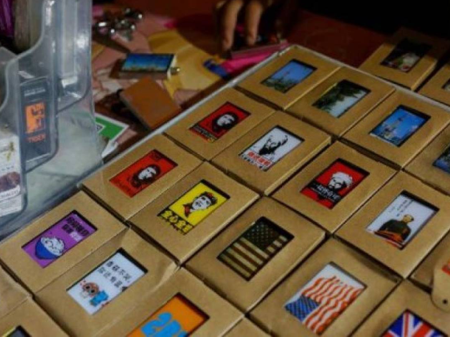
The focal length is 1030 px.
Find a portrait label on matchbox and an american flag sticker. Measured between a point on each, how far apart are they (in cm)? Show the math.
Portrait label on matchbox: at (106, 282), depth ≈ 72.1 cm
American flag sticker: at (254, 248), depth ≈ 72.9 cm
Difference in the image plane ≈ 10.8 cm
Depth difference = 72.9 - 72.1 = 0.8 cm
Distance = sqrt(difference in the image plane^2 + depth difference^2) = sqrt(10.8^2 + 0.8^2) = 10.8 cm
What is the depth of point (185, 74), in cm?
93.9
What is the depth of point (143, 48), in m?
0.98
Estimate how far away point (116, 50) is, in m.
0.97
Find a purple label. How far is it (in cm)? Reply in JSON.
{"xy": [59, 239], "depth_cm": 74.9}
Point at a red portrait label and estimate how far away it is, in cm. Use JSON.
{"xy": [143, 172], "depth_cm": 79.4}
